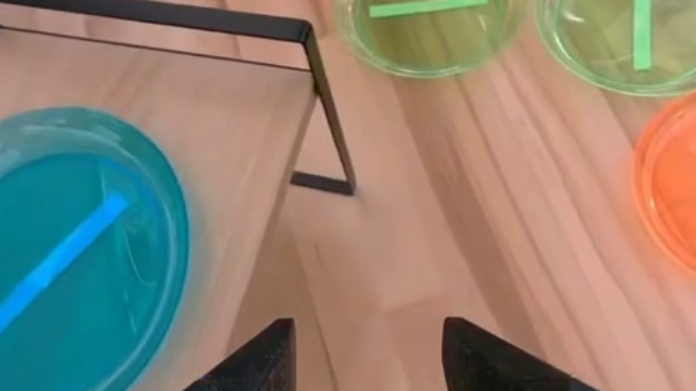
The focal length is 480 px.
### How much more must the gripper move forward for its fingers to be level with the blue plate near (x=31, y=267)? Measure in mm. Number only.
104

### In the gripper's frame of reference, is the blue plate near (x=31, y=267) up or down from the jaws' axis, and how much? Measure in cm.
2.6 down

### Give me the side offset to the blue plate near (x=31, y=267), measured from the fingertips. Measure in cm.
14.6 left

